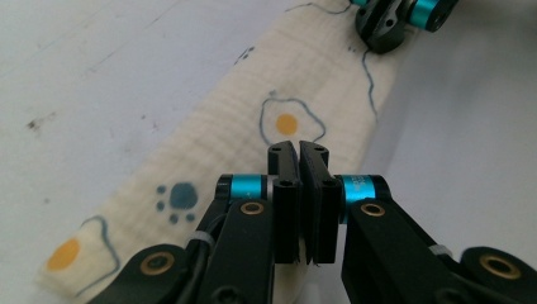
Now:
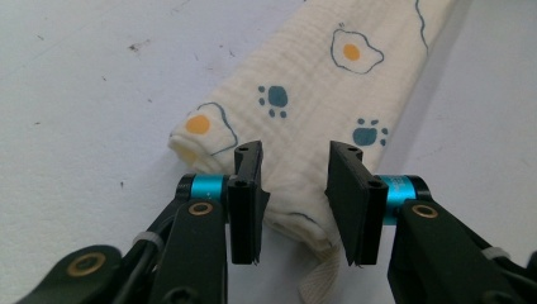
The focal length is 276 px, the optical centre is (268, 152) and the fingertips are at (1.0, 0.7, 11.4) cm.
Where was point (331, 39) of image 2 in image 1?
[259, 114]
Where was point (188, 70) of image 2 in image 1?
[99, 153]
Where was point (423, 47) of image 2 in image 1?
[372, 113]
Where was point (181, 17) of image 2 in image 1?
[98, 79]
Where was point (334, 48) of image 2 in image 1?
[264, 123]
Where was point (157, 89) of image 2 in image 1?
[58, 183]
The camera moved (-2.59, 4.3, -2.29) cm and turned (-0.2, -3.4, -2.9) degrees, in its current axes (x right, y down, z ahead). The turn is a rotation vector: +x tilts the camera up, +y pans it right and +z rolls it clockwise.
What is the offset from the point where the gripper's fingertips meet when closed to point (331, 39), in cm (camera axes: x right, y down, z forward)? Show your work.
In image 1: (259, 114)
Lens distortion: small
Corrected for the turn = (259, 114) rotated by (0.2, 3.4, 2.9) degrees = (277, 113)
Parallax in y = 113 − 39 = 74 px
Pixels from centre = 113 − 152 = -39 px
Depth = (focal length × move down − pixels from centre × move ahead) ÷ parallax = (276 × 4.3 − (-39) × (-2.29)) ÷ 74 = (1186.8 − 89.31) ÷ 74 = 1097.49 ÷ 74 = 14.8 cm
Right of the camera = (x − centre x) × depth ÷ focal length = (331 − 268) × 14.8 ÷ 276 = 3.4 cm
Down from the camera = (y − centre y) × depth ÷ focal length = (39 − 152) × 14.8 ÷ 276 = -6.1 cm
From the fingertips = (right, down, depth) − fingertips = (3.4, -6.1, 14.8) − (1.0, 0.7, 11.4) = (2.4, -6.8, 3.4) cm
Between the fingers? no
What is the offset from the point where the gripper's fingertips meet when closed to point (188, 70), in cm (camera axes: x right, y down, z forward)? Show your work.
In image 1: (99, 153)
Lens distortion: small
Corrected for the turn = (99, 153) rotated by (0.2, 3.4, 2.9) degrees = (121, 144)
Parallax in y = 144 − 70 = 74 px
Pixels from centre = 144 − 152 = -8 px
Depth = (focal length × move down − pixels from centre × move ahead) ÷ parallax = (276 × 4.3 − (-8) × (-2.29)) ÷ 74 = (1186.8 − 18.32) ÷ 74 = 1168.48 ÷ 74 = 15.8 cm
Right of the camera = (x − centre x) × depth ÷ focal length = (188 − 268) × 15.8 ÷ 276 = -4.6 cm
Down from the camera = (y − centre y) × depth ÷ focal length = (70 − 152) × 15.8 ÷ 276 = -4.7 cm
From the fingertips = (right, down, depth) − fingertips = (-4.6, -4.7, 15.8) − (1.0, 0.7, 11.4) = (-5.6, -5.4, 4.4) cm
Between the fingers? no
